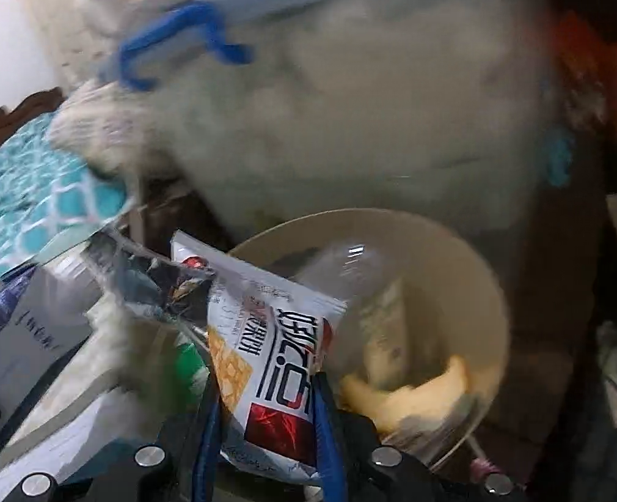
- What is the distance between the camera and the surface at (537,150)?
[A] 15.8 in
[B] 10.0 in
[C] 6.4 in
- [B]
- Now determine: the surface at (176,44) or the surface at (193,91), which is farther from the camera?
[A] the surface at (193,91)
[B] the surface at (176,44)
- [A]
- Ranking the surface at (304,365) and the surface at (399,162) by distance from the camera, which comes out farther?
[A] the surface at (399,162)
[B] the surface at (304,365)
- [A]
